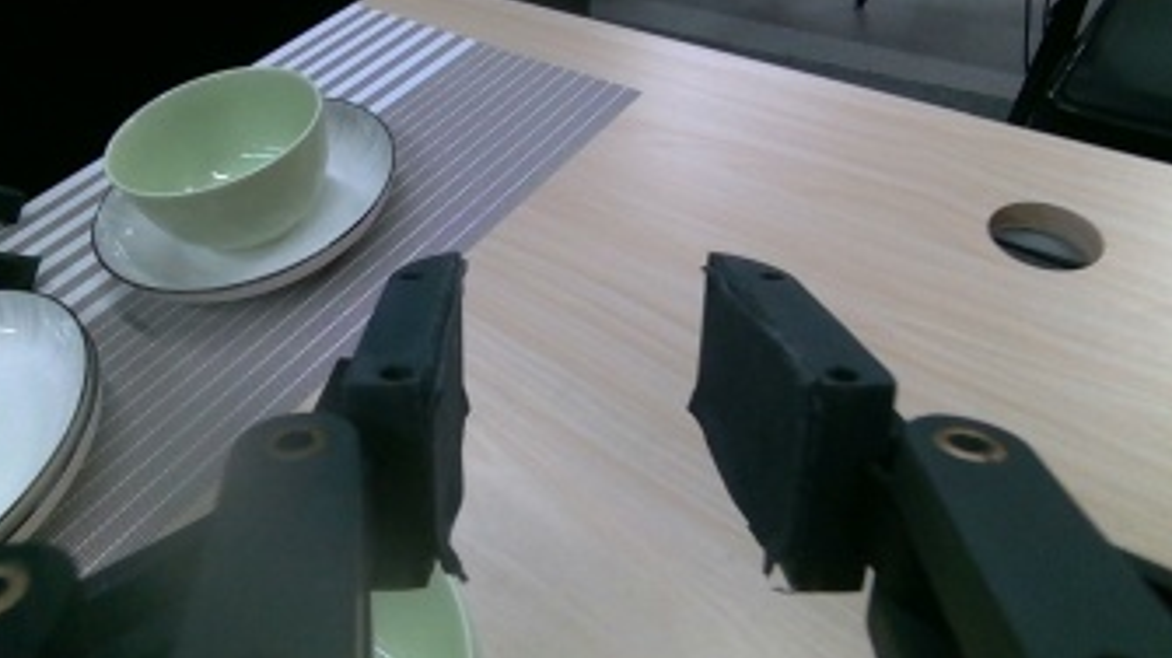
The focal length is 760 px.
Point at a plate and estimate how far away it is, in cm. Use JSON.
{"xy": [169, 267], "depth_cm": 43.4}
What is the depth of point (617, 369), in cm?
35.6
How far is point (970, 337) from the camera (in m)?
0.342
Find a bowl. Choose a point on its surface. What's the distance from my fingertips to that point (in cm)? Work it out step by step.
Where the fingertips would meet: pixel (576, 311), depth ≈ 11.2 cm
Bowl: pixel (215, 155), depth ≈ 47.2 cm
Ahead = object depth - fingertip depth = 47.2 - 11.2 = 36.0 cm
Right of the fingertips ≈ -19.6 cm
Down from the fingertips ≈ -7.6 cm
Straight-line distance = sqrt(ahead^2 + right^2 + down^2) = sqrt(36.0^2 + (-19.6)^2 + (-7.6)^2) = 41.7 cm
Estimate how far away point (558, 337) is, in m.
0.375
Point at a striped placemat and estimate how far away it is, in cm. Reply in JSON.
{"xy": [211, 365], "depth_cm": 39.3}
